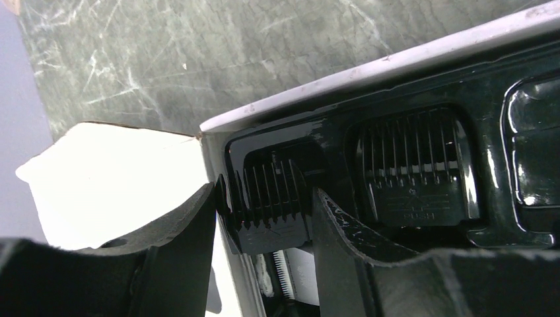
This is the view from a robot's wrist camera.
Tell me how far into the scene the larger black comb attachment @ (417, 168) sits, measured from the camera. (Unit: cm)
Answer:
12.0 cm
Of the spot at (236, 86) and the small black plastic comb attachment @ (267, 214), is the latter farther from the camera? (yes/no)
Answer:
no
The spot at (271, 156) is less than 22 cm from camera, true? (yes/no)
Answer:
yes
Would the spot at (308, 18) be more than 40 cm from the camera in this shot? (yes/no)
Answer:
no
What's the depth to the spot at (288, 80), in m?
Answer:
0.198 m
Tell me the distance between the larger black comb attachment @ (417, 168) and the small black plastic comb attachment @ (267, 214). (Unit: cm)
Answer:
7.6 cm
